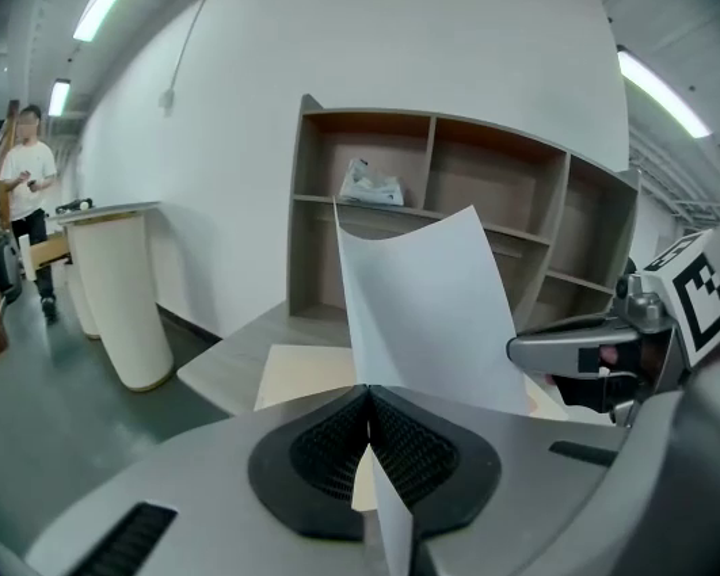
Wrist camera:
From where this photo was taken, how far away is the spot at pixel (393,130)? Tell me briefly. About 44.0 centimeters.
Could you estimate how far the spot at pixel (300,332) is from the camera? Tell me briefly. The spot at pixel (300,332) sits about 52.6 centimeters away.
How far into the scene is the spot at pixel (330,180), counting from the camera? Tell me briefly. About 55.6 centimeters from the camera.
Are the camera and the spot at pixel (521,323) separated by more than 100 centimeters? no
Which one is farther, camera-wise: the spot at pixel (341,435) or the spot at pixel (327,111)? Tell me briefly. The spot at pixel (327,111), I'd say.
